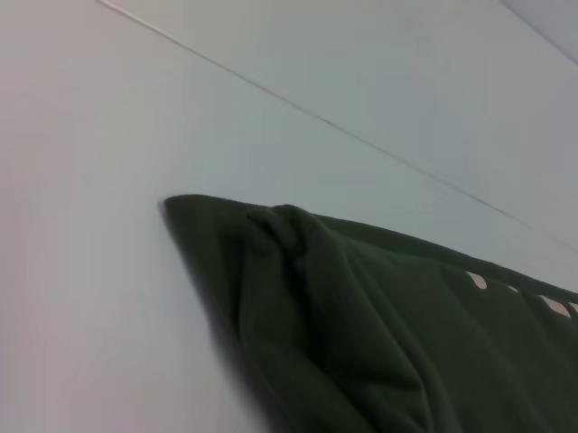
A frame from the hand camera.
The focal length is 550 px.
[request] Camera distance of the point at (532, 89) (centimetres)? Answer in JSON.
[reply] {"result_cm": 73.2}
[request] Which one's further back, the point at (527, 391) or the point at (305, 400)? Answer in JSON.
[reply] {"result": "point at (527, 391)"}
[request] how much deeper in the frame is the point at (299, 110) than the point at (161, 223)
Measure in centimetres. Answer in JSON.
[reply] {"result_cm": 11.9}
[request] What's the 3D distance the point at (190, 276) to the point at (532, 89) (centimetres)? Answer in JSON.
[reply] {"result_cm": 65.7}
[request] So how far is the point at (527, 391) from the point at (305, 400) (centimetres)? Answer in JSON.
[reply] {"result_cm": 16.4}
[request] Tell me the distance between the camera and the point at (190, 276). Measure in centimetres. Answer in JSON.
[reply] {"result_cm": 22.2}
